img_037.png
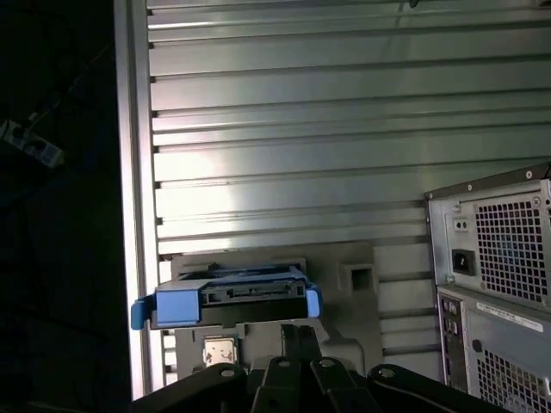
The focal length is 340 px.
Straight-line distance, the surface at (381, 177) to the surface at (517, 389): 221 millimeters.
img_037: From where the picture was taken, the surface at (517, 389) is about 250 millimeters away.
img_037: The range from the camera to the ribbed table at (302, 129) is 377 millimeters.
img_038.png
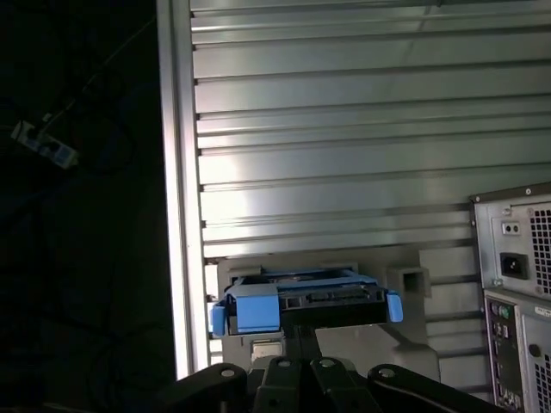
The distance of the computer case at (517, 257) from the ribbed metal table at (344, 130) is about 212 millimeters.
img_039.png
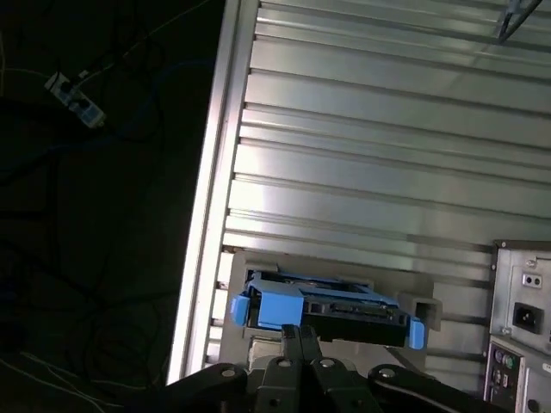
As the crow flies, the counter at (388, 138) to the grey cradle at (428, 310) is 184 millimeters.
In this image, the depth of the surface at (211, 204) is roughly 373 millimeters.
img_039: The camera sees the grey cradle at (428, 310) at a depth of 333 millimeters.
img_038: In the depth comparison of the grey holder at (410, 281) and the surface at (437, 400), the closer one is the surface at (437, 400).
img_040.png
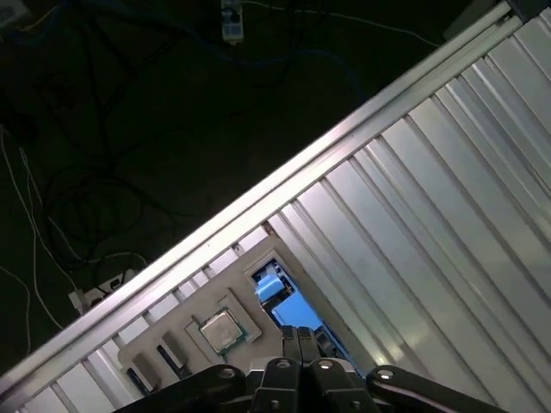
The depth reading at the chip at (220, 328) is 340 millimeters.
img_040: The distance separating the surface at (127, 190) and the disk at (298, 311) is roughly 1114 millimeters.
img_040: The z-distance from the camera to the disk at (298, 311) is 208 millimeters.
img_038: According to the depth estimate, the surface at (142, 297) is 1164 millimeters from the camera.
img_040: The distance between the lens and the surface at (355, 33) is 1235 millimeters.
